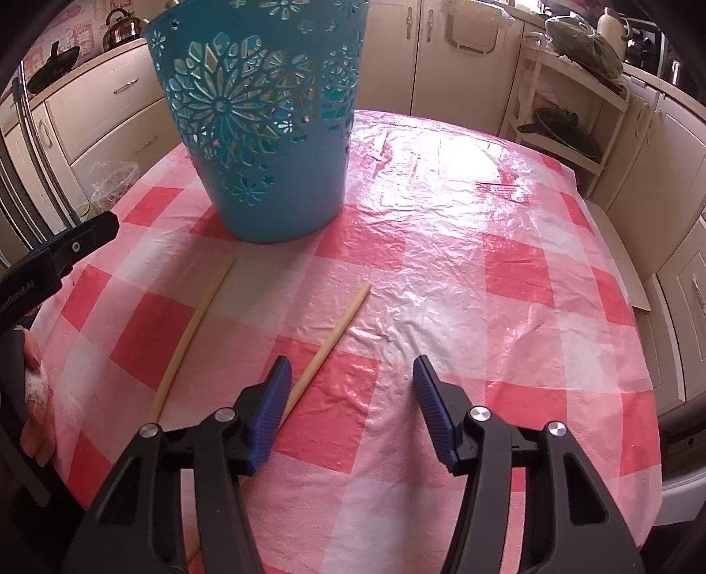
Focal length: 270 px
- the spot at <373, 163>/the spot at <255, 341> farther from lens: the spot at <373, 163>
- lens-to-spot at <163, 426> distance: 4 in
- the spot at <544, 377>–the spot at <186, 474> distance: 8 in
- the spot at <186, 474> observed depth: 4 in
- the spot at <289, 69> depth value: 3 in
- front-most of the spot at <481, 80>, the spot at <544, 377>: the spot at <544, 377>
